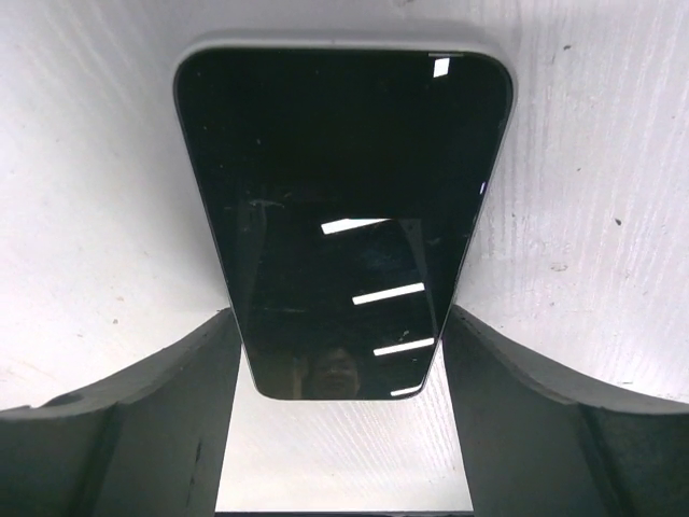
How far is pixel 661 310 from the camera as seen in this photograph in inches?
5.72

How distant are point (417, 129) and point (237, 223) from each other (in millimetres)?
52

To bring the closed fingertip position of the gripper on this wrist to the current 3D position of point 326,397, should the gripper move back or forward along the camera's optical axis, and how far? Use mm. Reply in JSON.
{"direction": "forward", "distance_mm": 25}

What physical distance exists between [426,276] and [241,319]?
2.47 inches

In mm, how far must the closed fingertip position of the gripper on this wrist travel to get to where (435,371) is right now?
59

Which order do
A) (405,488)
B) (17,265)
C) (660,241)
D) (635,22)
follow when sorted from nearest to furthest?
(635,22)
(660,241)
(17,265)
(405,488)

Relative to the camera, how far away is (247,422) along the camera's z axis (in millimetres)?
233

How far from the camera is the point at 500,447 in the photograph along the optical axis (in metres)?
0.093

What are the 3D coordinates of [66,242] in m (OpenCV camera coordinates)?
(-0.096, -0.007, 0.143)

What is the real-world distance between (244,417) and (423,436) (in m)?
0.098

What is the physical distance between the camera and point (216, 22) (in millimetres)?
91

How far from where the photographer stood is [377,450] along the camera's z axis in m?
0.247

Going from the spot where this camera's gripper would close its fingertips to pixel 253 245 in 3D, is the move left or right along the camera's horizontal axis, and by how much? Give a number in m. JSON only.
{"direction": "left", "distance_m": 0.024}

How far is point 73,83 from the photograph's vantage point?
103 millimetres

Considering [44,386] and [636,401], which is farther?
[44,386]

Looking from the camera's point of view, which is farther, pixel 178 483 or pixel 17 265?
pixel 17 265

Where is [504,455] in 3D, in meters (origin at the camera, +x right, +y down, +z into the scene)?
(0.034, 0.041, 0.090)

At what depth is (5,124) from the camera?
11.3 centimetres

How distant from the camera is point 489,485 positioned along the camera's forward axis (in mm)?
100

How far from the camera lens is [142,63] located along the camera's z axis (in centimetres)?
9.8

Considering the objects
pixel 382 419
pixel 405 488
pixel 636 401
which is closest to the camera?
pixel 636 401

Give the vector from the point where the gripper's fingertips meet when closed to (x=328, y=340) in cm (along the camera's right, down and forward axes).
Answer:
(-0.5, 0.9, -0.2)

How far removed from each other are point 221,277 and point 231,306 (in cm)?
1.8

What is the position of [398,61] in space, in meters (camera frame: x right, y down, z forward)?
(0.010, -0.040, 0.082)

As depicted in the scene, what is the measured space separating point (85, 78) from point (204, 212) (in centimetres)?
4.5

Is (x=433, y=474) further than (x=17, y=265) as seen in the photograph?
Yes

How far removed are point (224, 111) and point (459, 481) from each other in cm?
27.3
